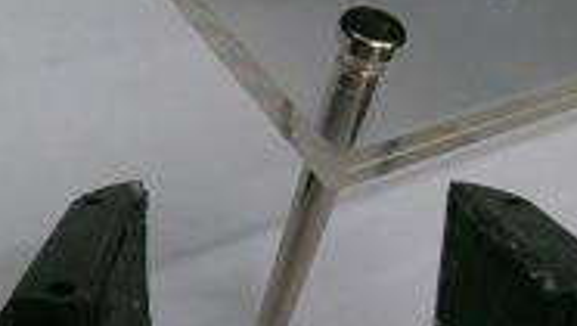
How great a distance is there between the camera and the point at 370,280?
145mm

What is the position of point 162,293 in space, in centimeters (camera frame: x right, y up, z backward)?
(-2.5, -2.5, -12.8)

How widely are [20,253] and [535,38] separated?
6.55 inches

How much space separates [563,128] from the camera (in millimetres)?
195

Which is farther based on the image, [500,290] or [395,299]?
[395,299]

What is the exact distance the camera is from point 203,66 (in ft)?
0.550

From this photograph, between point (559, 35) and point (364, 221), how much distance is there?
11.0 cm

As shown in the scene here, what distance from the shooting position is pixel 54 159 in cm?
13.9

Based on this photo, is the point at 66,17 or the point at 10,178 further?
the point at 66,17

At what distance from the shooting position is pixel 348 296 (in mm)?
140

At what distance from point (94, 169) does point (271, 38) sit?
6.3 centimetres

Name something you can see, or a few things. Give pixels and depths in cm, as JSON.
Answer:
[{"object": "slippery thin metal leg", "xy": [311, 197], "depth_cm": 10.2}]

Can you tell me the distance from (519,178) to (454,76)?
3.5cm

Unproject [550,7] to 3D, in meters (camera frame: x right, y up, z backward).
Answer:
(0.085, 0.050, -0.230)

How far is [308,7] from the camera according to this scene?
7.57 inches

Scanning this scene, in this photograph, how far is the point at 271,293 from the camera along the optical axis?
0.118 meters

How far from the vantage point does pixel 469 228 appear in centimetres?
9.5

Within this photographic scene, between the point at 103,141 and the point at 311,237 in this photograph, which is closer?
the point at 311,237
